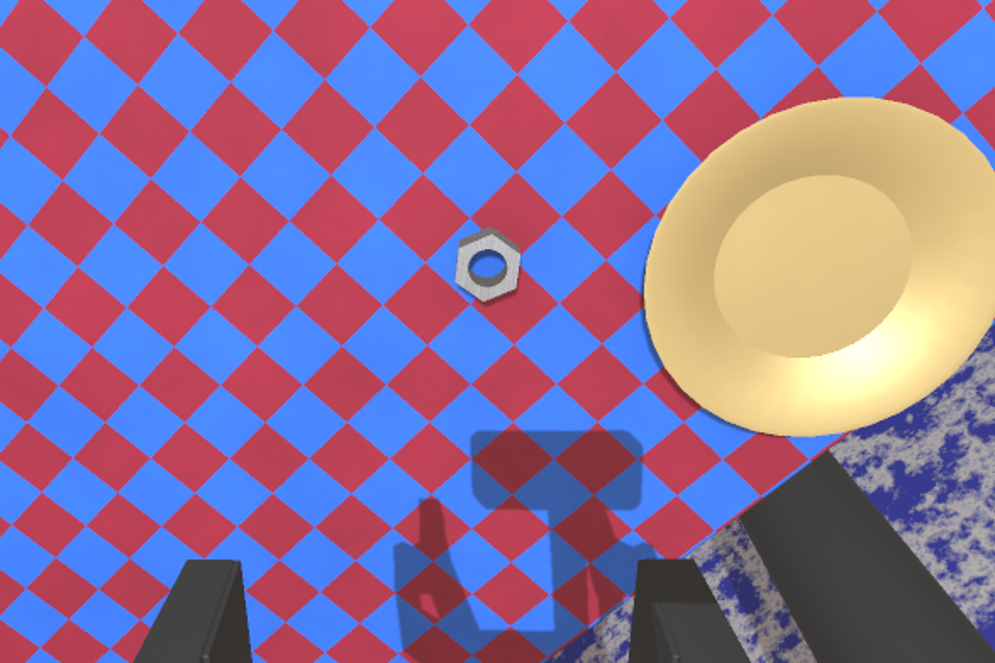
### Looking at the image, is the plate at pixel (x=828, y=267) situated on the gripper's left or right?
Confirmed: right.

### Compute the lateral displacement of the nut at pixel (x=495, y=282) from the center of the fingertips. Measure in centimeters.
2.6 centimetres to the right.

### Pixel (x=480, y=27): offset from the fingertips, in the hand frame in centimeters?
1.7 centimetres to the right, 7.6 centimetres up and 24.3 centimetres forward to get there.

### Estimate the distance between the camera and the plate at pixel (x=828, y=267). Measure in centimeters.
The camera is 34.9 centimetres from the plate at pixel (x=828, y=267).

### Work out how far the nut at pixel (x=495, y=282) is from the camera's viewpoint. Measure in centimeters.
The depth is 35.4 centimetres.

